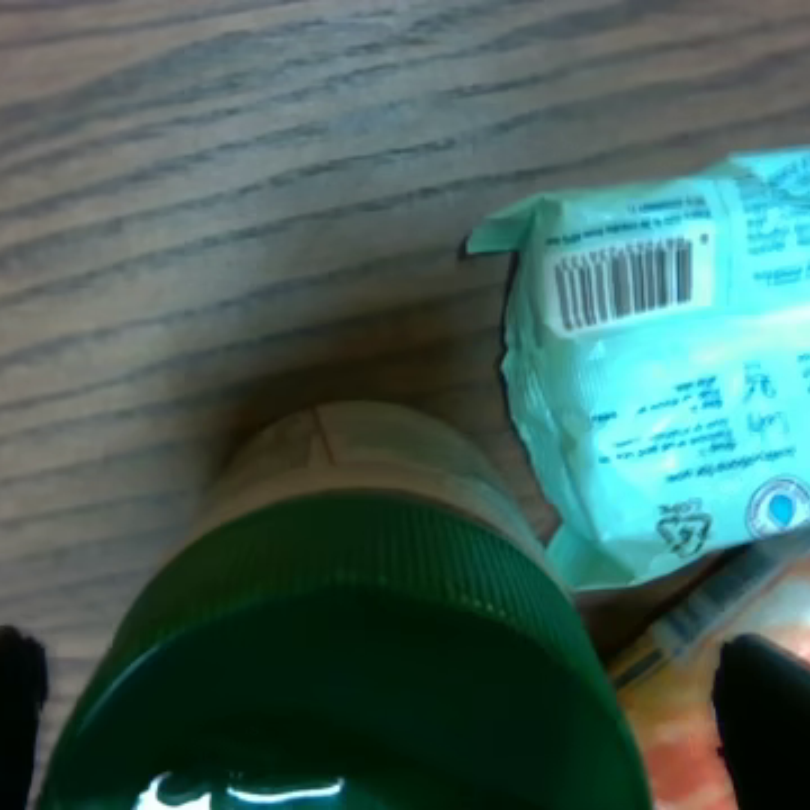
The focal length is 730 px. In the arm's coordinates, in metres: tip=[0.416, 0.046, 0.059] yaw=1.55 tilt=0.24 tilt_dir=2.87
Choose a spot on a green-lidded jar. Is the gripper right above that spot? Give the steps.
Green-lidded jar: at (347, 667)
Spot straight below the gripper: (392, 670)
Gap right in the picture ≈ -0.005 m
Gap up in the picture ≈ 0.016 m
Picture right, in the arm's axes = (cos(yaw), sin(yaw)) = (cos(1.55), sin(1.55)) = (0.021, 1.000)
Picture up, in the arm's axes = (-sin(yaw), cos(yaw)) = (-1.000, 0.021)
Move = gap right × picture right + gap up × picture up = -0.005 × (0.021, 1.000) + 0.016 × (-1.000, 0.021) = (-0.016, -0.005) m
Target = tip + move = (0.416, 0.046) + (-0.016, -0.005) = (0.400, 0.041) m
Length of the move = √((-0.016)² + (-0.005)²) = 0.017 m
Lined up (within 0.02 m)? 0.017 < 0.02, so yes
